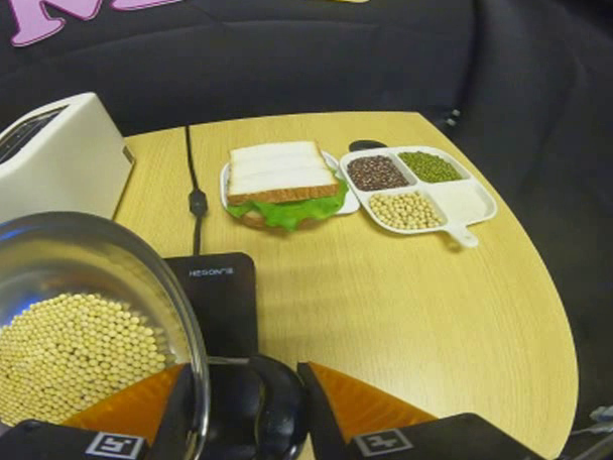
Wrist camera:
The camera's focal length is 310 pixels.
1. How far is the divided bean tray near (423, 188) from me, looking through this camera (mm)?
304
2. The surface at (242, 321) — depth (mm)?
188
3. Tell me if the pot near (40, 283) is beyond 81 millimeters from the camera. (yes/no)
Yes.
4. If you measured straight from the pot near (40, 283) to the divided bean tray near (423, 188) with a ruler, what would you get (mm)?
370
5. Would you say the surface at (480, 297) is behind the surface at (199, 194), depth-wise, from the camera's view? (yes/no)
No.
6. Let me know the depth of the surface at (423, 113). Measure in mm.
631
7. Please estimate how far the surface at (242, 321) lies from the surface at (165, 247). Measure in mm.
120
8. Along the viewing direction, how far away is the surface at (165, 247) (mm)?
255
